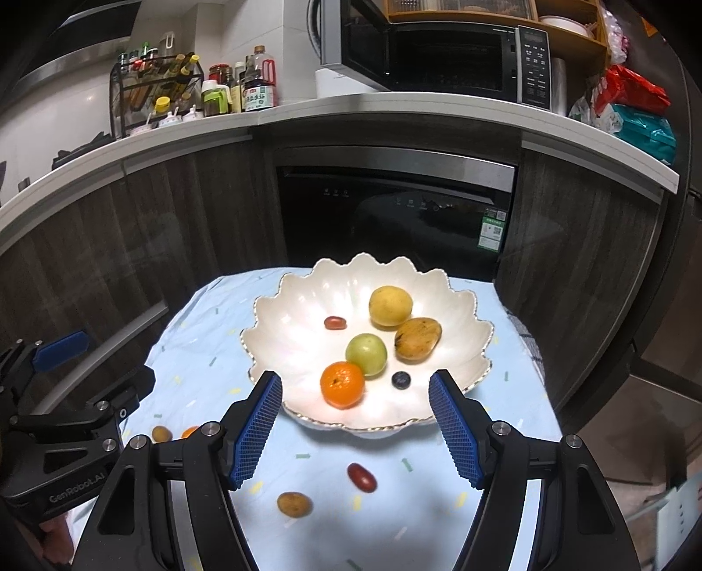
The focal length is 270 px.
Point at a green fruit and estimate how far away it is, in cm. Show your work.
Position in the image: (367, 352)
Opposite edges: (351, 339), (384, 366)
Apparent size = sqrt((384 - 351)^2 + (366 - 339)^2) = 43 px
True size ≈ 4.7 cm
Distance from the camera = focal length * true size / apparent size = 270 * 4.7 / 43 = 29.5 cm
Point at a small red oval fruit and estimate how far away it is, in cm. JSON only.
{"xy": [364, 480], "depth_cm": 20.2}
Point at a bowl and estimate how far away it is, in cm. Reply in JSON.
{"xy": [288, 341], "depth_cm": 33.9}
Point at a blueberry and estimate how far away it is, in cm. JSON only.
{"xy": [400, 379], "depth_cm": 28.7}
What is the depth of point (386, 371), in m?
0.311
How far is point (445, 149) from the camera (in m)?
0.422
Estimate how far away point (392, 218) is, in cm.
56.5
